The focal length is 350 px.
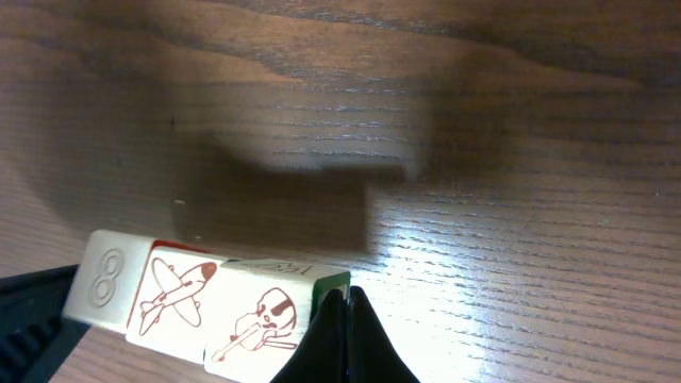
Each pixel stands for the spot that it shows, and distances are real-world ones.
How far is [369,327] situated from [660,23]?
4.36 inches

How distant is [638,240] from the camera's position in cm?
10.5

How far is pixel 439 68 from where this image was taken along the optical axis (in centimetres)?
11.2

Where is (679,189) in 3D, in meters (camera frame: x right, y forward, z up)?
(0.099, 0.099, 0.000)

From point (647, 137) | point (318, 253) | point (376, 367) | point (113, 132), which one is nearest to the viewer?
point (376, 367)

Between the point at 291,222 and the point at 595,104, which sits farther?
the point at 291,222

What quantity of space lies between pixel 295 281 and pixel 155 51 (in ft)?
0.381

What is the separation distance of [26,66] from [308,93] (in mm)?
152

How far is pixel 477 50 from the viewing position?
107mm

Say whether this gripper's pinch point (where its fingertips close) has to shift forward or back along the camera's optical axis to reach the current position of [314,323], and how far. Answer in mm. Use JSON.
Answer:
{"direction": "back", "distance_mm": 22}

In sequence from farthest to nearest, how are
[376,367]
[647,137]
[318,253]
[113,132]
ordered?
[113,132], [318,253], [647,137], [376,367]

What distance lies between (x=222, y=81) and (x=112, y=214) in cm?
9.4

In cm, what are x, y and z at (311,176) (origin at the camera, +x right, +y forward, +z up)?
(-1.0, 13.4, 0.5)

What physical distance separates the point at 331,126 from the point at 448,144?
0.137ft

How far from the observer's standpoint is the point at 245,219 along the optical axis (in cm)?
14.8

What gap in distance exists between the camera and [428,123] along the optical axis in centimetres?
11.6

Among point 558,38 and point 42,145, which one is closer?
point 558,38

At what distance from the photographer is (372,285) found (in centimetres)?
13.6

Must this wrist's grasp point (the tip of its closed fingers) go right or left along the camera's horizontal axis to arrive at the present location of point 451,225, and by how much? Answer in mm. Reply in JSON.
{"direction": "right", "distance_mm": 40}

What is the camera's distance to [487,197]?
0.379ft

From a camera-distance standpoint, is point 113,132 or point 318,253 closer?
point 318,253

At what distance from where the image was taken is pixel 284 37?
4.94 inches

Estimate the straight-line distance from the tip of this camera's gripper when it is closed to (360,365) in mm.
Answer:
37

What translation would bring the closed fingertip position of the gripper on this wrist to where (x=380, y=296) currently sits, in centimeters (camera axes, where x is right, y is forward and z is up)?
(1.7, 4.1, -0.7)

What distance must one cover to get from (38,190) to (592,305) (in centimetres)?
26.0

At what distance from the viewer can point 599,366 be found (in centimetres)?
11.6

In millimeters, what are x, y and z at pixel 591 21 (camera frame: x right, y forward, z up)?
(72, 97, 48)
